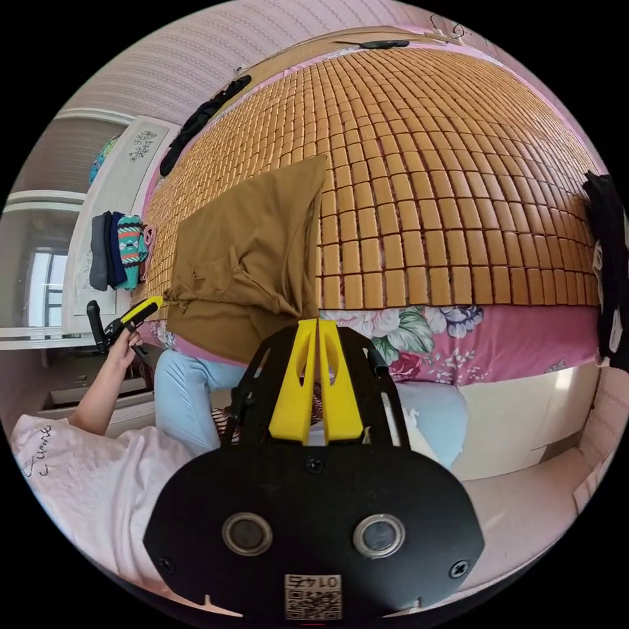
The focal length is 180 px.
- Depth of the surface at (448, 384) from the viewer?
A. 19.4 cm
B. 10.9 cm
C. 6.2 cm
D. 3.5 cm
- A.
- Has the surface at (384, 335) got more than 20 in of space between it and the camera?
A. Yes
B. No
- B.
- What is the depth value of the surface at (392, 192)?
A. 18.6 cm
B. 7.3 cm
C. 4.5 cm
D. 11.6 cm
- A.
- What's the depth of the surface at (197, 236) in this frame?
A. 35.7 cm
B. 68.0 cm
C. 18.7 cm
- A.
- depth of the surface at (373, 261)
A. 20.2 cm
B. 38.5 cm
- A.
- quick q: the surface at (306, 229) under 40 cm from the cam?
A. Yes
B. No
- A.
